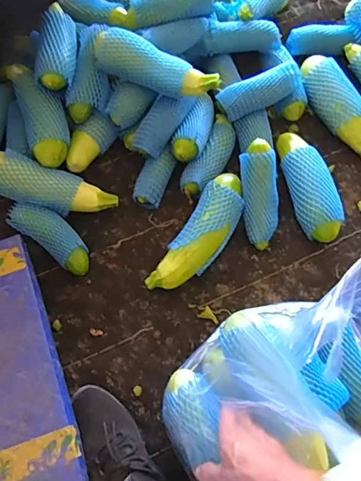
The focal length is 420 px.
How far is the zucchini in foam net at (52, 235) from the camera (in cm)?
80.7
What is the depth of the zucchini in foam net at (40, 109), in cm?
83.2
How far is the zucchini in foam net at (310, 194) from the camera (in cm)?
84.0
